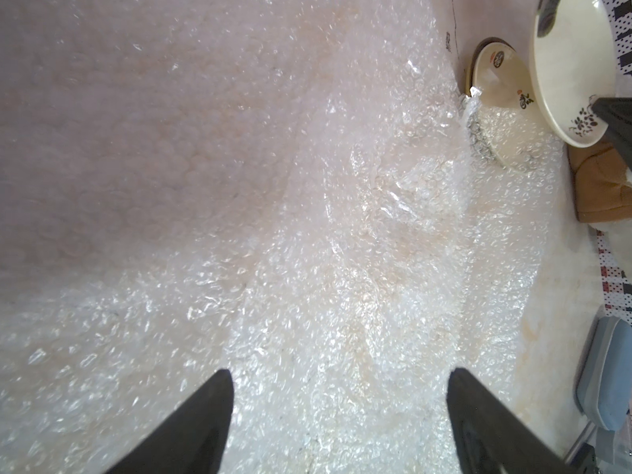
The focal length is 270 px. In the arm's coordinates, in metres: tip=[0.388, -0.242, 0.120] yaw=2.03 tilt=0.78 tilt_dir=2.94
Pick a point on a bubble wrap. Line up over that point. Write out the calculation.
Bubble wrap: at (228, 196)
Going straight down, the gripper lands at: (260, 328)
Error right in the picture: about -0.025 m
Error up in the picture: about 0.081 m
Picture right, in the arm's axes = (cos(yaw), sin(yaw)) = (cos(2.03), sin(2.03)) = (-0.443, 0.896)
Picture up, in the arm's axes = (-sin(yaw), cos(yaw)) = (-0.896, -0.443)
Move = error right * picture right + error up * picture up = -0.025 * (-0.443, 0.896) + 0.081 * (-0.896, -0.443) = (-0.062, -0.058) m
Target = tip + move = (0.388, -0.242) + (-0.062, -0.058) = (0.326, -0.300) m
Distance to move = sqrt((-0.062)^2 + (-0.058)^2) = 0.085 m
Lined up before the move (within 0.02 m)? 0.085 >= 0.02, so no
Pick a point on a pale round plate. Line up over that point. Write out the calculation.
Pale round plate: at (573, 61)
Going straight down, the gripper lands at: (260, 328)
Error right in the picture: about 0.302 m
Error up in the picture: about 0.243 m
Picture right, in the arm's axes = (cos(yaw), sin(yaw)) = (cos(2.03), sin(2.03)) = (-0.443, 0.896)
Picture up, in the arm's axes = (-sin(yaw), cos(yaw)) = (-0.896, -0.443)
Move = error right * picture right + error up * picture up = 0.302 * (-0.443, 0.896) + 0.243 * (-0.896, -0.443) = (-0.352, 0.163) m
Target = tip + move = (0.388, -0.242) + (-0.352, 0.163) = (0.036, -0.079) m
Distance to move = sqrt((-0.352)^2 + 0.163^2) = 0.388 m
Lined up before the move (within 0.02 m)? 0.388 >= 0.02, so no
